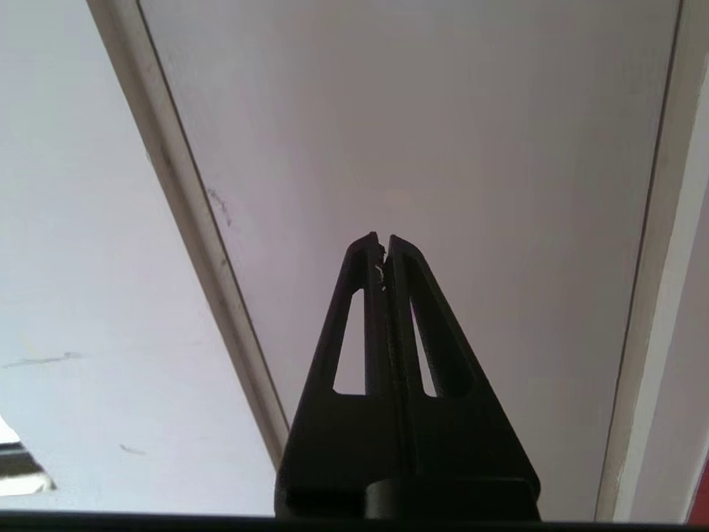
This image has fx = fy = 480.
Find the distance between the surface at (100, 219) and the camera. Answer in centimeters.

It's roughly 55 centimetres from the lens.

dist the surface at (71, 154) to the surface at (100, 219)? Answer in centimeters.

That's roughly 8 centimetres.

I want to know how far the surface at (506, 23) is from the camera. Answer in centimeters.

The surface at (506, 23) sits about 47 centimetres away.

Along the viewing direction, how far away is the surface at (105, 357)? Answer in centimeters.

66 centimetres, roughly.

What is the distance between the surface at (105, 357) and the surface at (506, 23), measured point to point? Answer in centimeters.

approx 66 centimetres

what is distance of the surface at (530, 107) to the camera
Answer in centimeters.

About 51 centimetres.

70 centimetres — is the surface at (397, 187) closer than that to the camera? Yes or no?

yes

